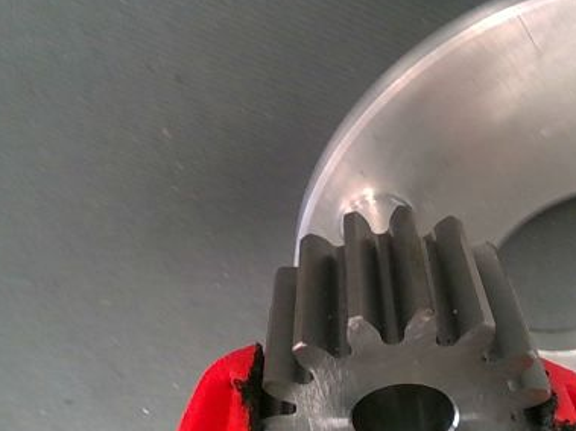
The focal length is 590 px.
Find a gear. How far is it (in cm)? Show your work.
Location: (403, 372)
Edge pixels: (267, 352), (529, 343)
Span in pixels = √((529 − 267)² + (352 − 343)²) = 262 px
Real span ≈ 3.6 cm
Depth = focal length × real span ÷ span in pixels = 590 × 3.6 ÷ 262 = 8.1 cm
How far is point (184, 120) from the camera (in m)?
0.119
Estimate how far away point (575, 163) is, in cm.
12.3
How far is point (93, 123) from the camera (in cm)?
11.8
